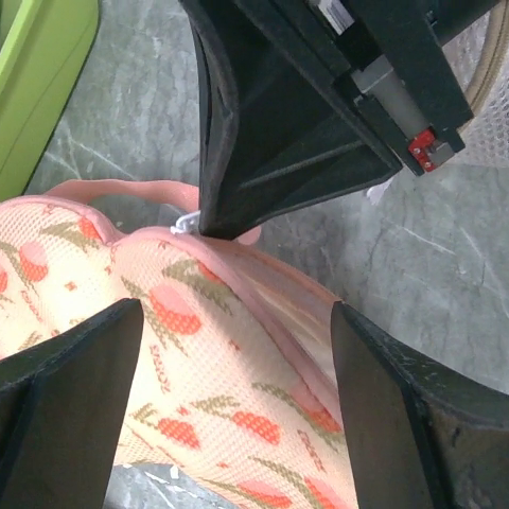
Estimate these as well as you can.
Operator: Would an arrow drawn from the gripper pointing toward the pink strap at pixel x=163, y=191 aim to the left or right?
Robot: left
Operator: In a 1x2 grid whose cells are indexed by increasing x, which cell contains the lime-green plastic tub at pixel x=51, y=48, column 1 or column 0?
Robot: column 0
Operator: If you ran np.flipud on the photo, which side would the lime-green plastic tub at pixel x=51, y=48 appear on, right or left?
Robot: left
